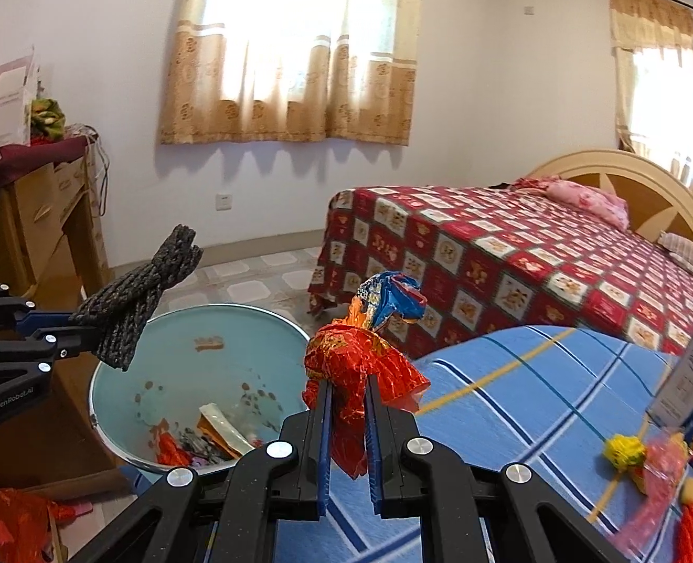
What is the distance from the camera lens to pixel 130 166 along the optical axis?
1241mm

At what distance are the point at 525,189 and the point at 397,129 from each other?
0.942 metres

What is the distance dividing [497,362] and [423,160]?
2327 mm

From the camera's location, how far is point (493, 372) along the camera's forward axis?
0.899 ft

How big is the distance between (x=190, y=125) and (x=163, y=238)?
0.614 m

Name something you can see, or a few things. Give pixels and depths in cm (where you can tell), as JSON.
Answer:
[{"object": "blue checked table", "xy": [531, 397], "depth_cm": 24.7}, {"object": "red net sleeve", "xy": [689, 555]}, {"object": "bed", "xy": [505, 261], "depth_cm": 63.3}, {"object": "crumpled red foil wrapper", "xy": [358, 366], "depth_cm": 11.5}]

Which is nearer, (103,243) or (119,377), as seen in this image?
(119,377)

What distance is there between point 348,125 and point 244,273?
3.320 ft

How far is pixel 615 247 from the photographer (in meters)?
1.004

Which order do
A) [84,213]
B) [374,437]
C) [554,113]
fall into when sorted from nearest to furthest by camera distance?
[374,437] → [84,213] → [554,113]

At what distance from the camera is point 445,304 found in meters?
0.798

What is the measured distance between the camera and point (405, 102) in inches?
74.62

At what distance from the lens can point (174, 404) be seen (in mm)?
349

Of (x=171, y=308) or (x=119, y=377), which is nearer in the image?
(x=119, y=377)

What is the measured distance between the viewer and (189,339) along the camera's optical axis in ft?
1.144

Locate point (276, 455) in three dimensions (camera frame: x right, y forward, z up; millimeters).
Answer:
(-17, 68, -41)

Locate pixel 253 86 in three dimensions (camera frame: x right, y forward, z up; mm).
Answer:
(-449, 1335, 962)

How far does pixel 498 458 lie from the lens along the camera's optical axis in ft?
0.628
